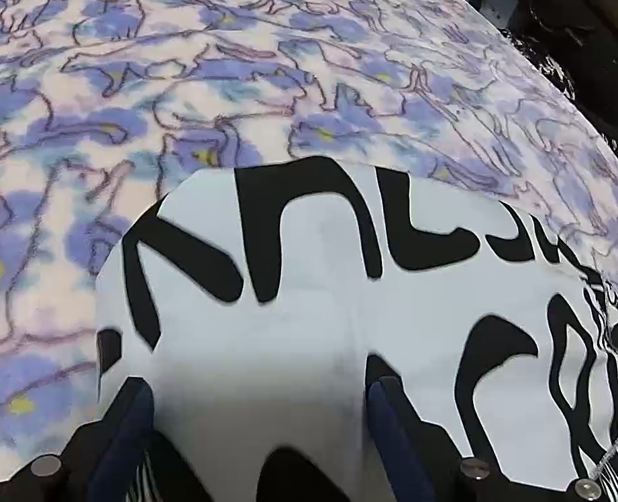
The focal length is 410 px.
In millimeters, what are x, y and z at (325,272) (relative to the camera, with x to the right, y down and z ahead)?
(5, 6, 126)

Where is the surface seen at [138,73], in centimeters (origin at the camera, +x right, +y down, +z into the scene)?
(-12.1, -13.4, 26.6)

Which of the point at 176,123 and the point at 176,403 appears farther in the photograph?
the point at 176,123

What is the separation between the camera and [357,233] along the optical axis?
0.137 meters

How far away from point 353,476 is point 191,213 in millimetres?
95

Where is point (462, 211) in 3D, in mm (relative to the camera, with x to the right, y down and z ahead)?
(63, -17, 161)

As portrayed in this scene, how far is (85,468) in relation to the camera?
0.065 m

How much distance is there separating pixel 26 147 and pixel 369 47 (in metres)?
0.318

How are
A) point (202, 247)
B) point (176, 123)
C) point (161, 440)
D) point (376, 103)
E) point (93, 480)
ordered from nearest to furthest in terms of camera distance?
1. point (93, 480)
2. point (161, 440)
3. point (202, 247)
4. point (176, 123)
5. point (376, 103)

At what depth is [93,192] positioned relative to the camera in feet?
0.666

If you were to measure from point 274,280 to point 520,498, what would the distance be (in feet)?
0.292

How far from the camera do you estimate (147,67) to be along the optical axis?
0.272 meters

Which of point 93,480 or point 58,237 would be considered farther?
point 58,237

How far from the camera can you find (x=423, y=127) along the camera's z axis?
1.037 ft

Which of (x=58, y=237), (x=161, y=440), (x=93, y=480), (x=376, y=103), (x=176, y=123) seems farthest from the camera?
(x=376, y=103)

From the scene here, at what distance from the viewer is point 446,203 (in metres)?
0.160

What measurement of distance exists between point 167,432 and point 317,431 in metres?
0.040

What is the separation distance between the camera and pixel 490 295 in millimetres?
144

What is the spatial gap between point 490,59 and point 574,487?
0.514 meters

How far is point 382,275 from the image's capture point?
13.2 centimetres

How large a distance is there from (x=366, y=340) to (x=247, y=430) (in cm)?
4.2

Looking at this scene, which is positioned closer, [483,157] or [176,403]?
[176,403]

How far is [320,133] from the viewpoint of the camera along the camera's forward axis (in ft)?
0.904
